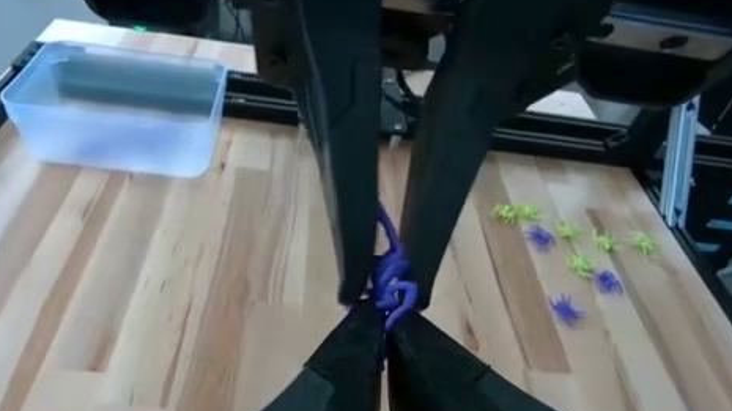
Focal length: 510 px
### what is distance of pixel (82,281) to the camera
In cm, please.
Approximately 39cm.

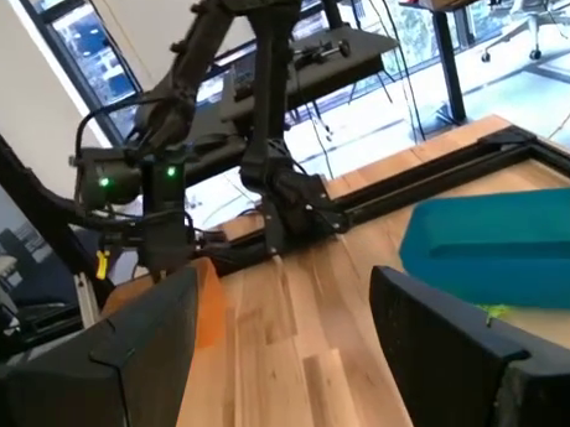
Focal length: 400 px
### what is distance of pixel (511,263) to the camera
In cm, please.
Approximately 40cm.

